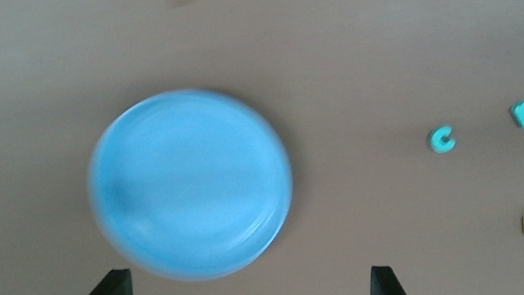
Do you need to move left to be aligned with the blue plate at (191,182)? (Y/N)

Y

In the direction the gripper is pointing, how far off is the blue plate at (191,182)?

Looking down the gripper's axis, the fingertips are behind the blue plate at (191,182) by 25.6 cm.

